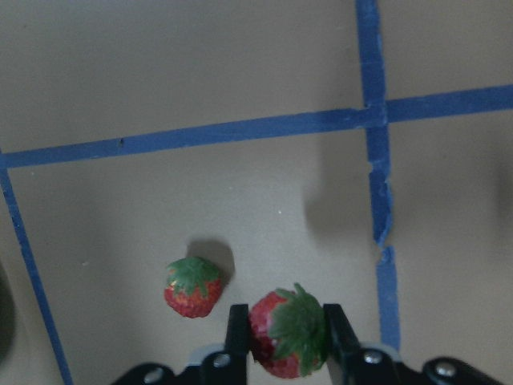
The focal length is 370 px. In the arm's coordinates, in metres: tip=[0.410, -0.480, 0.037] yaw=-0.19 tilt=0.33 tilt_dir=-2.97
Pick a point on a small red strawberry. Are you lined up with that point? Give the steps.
Small red strawberry: at (193, 290)
Spot straight below the gripper: (285, 327)
Offset right in the image ~ -0.055 m
Offset up in the image ~ 0.000 m
Image right, in the arm's axes = (cos(yaw), sin(yaw)) = (cos(-0.19), sin(-0.19)) = (0.982, -0.189)
Image up, in the arm's axes = (-sin(yaw), cos(yaw)) = (0.189, 0.982)
Move = offset right * image right + offset up * image up = -0.055 * (0.982, -0.189) + 0.000 * (0.189, 0.982) = (-0.054, 0.010) m
New position = tip + move = (0.410, -0.480) + (-0.054, 0.010) = (0.356, -0.470) m
Distance to move = sqrt((-0.054)**2 + 0.010**2) = 0.055 m
Lined up (within 0.02 m)? 0.055 >= 0.02, so no
